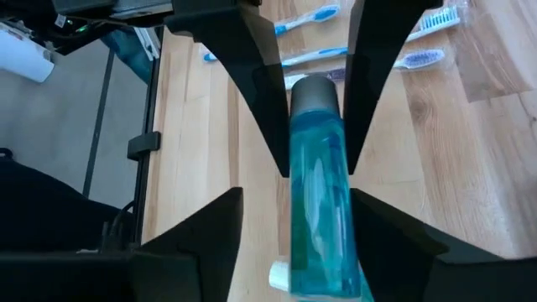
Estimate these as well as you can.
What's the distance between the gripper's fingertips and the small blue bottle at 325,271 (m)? Looks like 0.033 m.
